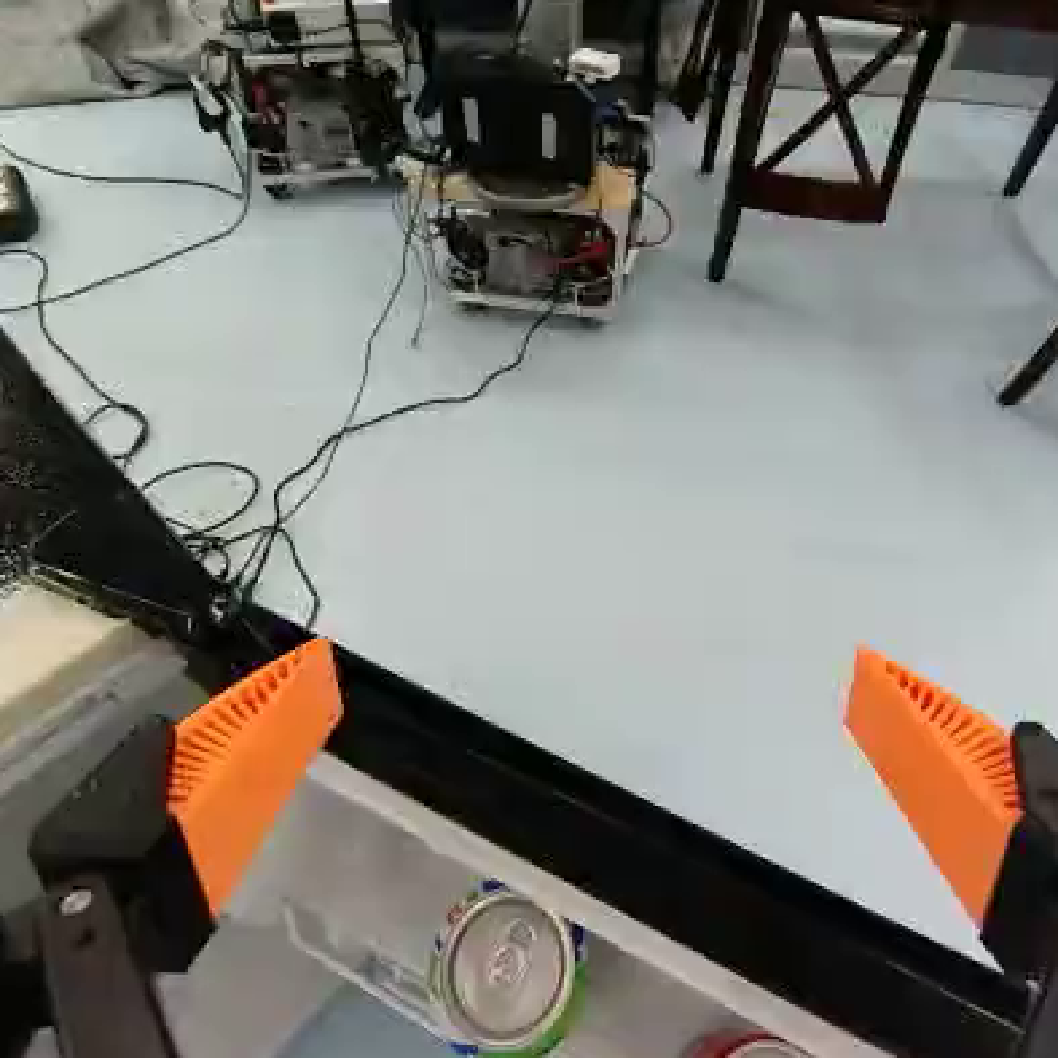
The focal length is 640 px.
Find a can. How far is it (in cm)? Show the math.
Pixel: (506, 959)
Opposite edges: (436, 946), (573, 1015)
Size in the image = √((573 − 436)² + (1015 − 946)²) = 153 px
Real size ≈ 5.9 cm
Depth = focal length × real size ÷ size in the image = 640 × 5.9 ÷ 153 = 24.7 cm
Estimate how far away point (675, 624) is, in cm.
120.4
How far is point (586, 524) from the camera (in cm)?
133.6
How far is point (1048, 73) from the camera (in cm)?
274.4
